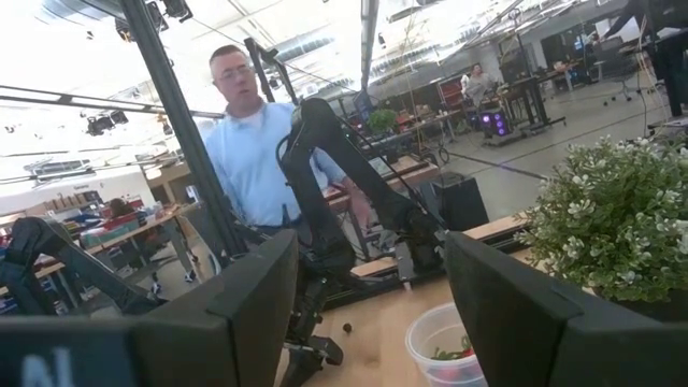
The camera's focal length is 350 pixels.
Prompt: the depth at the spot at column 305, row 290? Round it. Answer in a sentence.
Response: From the viewpoint of this photo, the spot at column 305, row 290 is 0.6 m away.

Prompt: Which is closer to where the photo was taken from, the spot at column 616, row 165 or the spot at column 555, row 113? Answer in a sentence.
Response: Of the spot at column 616, row 165 and the spot at column 555, row 113, the camera is closer to the spot at column 616, row 165.

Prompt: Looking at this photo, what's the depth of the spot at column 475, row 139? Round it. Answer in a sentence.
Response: The camera depth at the spot at column 475, row 139 is 4.6 m.

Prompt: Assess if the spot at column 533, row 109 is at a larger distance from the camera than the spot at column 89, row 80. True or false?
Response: True

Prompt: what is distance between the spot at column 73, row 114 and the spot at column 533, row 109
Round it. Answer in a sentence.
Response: Going straight from the spot at column 73, row 114 to the spot at column 533, row 109 covers 5.6 m.

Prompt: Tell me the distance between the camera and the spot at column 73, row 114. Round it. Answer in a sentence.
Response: The distance from the camera to the spot at column 73, row 114 comes out to 4.0 m.

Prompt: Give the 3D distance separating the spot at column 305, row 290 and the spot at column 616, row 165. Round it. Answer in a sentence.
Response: Between the spot at column 305, row 290 and the spot at column 616, row 165, the distance is 0.4 m.

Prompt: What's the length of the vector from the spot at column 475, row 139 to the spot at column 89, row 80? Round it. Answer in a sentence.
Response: Going straight from the spot at column 475, row 139 to the spot at column 89, row 80 covers 4.5 m.

